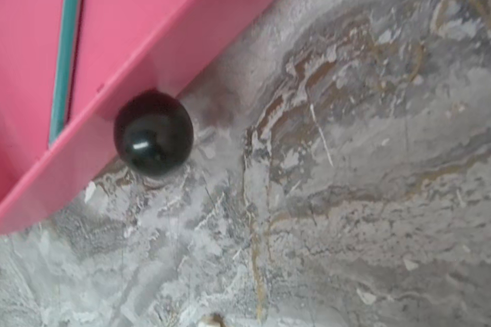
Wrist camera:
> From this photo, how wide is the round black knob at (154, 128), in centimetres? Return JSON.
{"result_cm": 2.9}
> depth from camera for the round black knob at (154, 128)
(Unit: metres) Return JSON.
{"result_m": 0.122}
